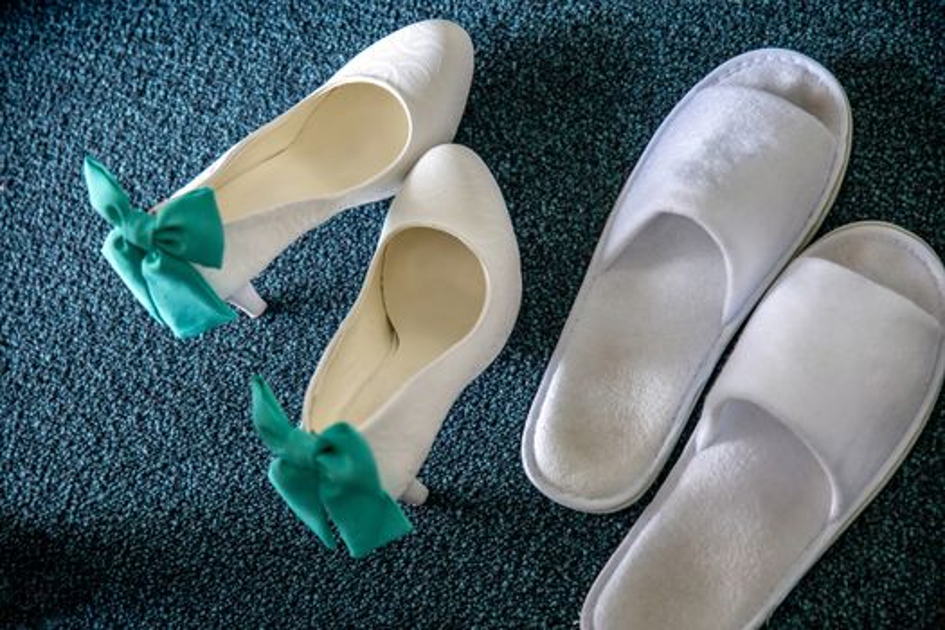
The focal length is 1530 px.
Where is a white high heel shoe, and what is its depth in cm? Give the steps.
Pixel: (398, 353)
Endpoints: (319, 533), (485, 166)
Size in the image = sqrt((485 - 319)**2 + (533 - 166)**2) = 403 px
Real size ~ 22.1 cm
Depth = focal length * real size / size in the image = 1530 * 22.1 / 403 = 83.9 cm
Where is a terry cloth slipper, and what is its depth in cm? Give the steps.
Pixel: (684, 270)
Endpoints: (555, 497), (807, 58)
Size in the image = sqrt((807 - 555)**2 + (497 - 58)**2) = 506 px
Real size ~ 28.1 cm
Depth = focal length * real size / size in the image = 1530 * 28.1 / 506 = 85.0 cm
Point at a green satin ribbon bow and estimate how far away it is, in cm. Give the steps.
Pixel: (164, 252)
Endpoints: (89, 157), (218, 324)
Size in the image = sqrt((218 - 89)**2 + (324 - 157)**2) = 211 px
Real size ~ 11.0 cm
Depth = focal length * real size / size in the image = 1530 * 11.0 / 211 = 79.8 cm
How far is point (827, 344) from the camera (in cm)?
80.5
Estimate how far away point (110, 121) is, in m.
0.961
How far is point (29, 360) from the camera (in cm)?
94.8
